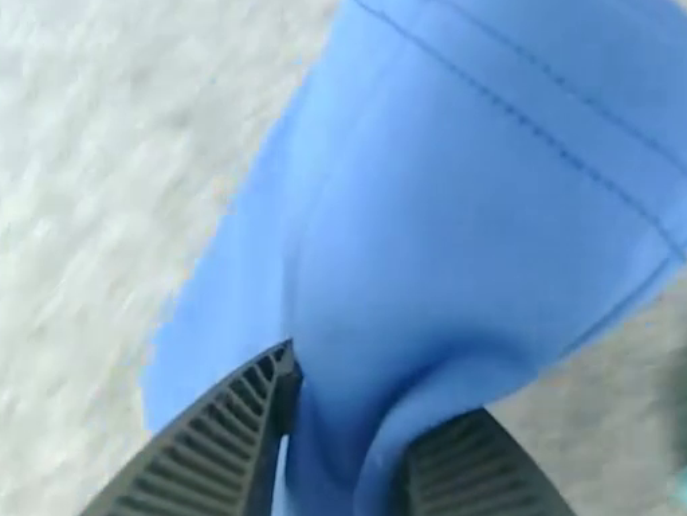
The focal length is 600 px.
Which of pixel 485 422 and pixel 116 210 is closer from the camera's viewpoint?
pixel 485 422

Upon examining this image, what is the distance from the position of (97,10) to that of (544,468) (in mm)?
268

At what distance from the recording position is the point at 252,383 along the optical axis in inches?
4.64

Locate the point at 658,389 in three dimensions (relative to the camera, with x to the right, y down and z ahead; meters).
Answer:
(0.119, 0.050, 0.224)

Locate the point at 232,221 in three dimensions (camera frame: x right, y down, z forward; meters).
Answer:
(-0.043, -0.015, 0.241)

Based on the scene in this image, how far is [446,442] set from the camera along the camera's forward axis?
3.89 inches

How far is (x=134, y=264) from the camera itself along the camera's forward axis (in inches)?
10.22

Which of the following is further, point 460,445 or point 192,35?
point 192,35

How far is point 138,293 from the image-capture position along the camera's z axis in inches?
10.16

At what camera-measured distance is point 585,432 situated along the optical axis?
226 millimetres

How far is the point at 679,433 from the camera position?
221 mm

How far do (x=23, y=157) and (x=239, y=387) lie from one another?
0.683 ft

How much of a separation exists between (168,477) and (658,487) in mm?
200

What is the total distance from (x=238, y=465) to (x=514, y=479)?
42mm

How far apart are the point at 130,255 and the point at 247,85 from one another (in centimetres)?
8.7

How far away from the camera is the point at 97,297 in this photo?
0.855 feet

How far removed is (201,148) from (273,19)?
0.06 metres

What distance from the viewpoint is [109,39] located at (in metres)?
0.27

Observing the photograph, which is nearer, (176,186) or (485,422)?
(485,422)

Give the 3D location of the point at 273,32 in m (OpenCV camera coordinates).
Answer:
(-0.030, -0.096, 0.261)

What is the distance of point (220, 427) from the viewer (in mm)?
103
